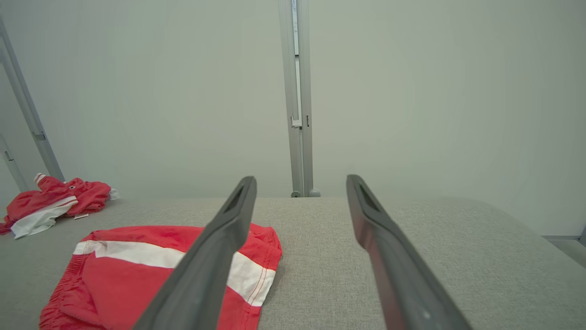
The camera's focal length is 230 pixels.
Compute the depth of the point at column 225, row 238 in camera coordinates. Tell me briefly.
Roughly 78 millimeters.
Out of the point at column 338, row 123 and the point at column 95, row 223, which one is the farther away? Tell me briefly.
The point at column 338, row 123.
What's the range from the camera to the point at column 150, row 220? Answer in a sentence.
I'd say 437 millimeters.
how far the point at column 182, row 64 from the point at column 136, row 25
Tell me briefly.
Around 180 millimeters.
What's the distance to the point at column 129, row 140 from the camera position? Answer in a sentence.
Its depth is about 811 millimeters.
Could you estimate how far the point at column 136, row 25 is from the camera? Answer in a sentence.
It's 675 millimeters away.
